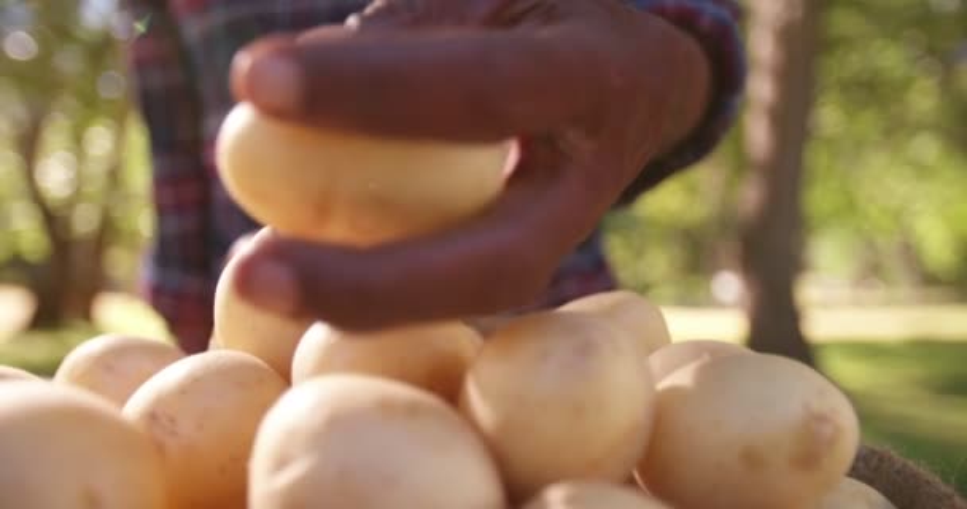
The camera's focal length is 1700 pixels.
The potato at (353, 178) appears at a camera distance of 45.0 centimetres.
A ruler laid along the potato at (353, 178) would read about 7.6 centimetres.
